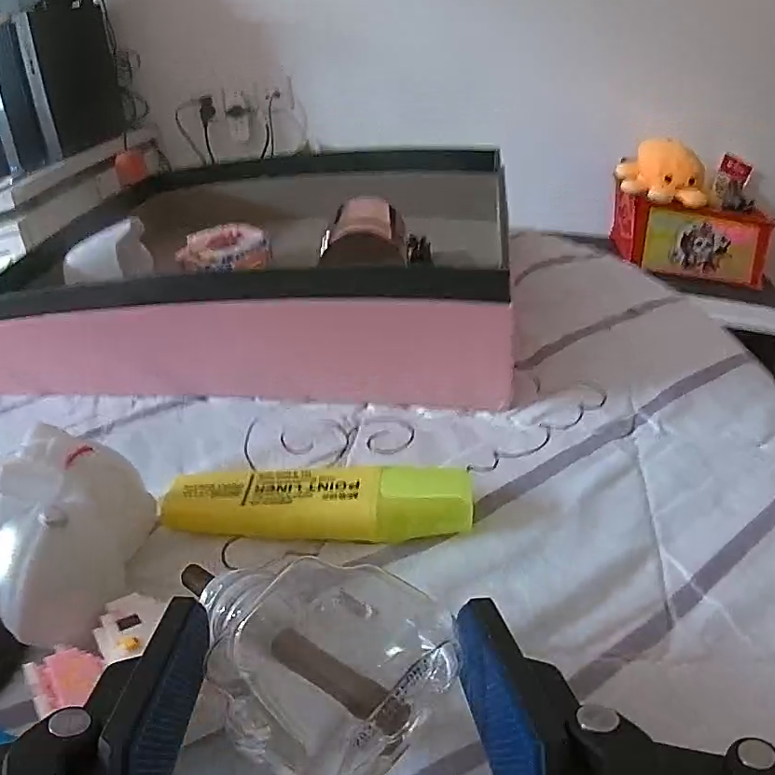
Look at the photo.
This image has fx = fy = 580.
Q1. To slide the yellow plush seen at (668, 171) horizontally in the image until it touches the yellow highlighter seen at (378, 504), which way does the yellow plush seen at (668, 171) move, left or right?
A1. Left.

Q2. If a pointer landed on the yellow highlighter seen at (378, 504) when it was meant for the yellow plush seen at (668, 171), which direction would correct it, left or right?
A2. Right.

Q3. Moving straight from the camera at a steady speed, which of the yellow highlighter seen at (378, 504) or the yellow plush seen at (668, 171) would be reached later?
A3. The yellow plush.

